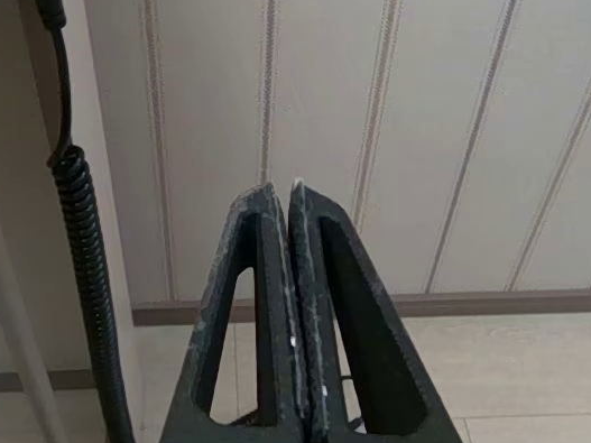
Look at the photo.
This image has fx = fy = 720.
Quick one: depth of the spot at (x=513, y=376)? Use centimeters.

Close to 113.5 centimeters.

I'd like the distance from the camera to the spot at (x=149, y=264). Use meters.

Its depth is about 1.103 meters.

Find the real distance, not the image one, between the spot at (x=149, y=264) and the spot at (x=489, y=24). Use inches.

23.3 inches

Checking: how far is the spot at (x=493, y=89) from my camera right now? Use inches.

I'd estimate 35.3 inches.

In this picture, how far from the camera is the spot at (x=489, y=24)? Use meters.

Its depth is about 0.826 meters.

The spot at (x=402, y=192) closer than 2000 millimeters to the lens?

yes

